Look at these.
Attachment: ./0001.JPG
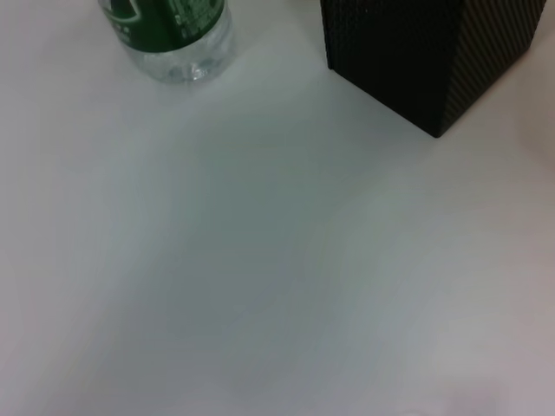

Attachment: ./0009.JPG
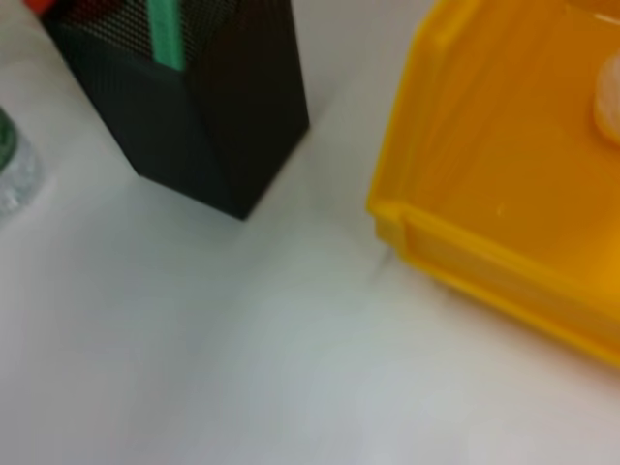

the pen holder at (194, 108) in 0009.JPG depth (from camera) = 226 millimeters
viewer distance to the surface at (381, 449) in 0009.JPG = 241 millimeters
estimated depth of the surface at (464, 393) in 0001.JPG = 196 millimeters
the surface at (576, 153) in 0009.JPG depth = 298 millimeters
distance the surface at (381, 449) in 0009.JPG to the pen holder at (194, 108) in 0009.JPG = 155 millimeters
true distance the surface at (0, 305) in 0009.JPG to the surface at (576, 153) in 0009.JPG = 295 millimeters
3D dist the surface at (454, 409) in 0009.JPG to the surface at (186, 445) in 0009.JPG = 113 millimeters
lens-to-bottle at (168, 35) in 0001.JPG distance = 248 millimeters
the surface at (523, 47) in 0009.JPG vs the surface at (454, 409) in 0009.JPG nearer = the surface at (454, 409) in 0009.JPG
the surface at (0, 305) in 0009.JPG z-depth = 288 millimeters
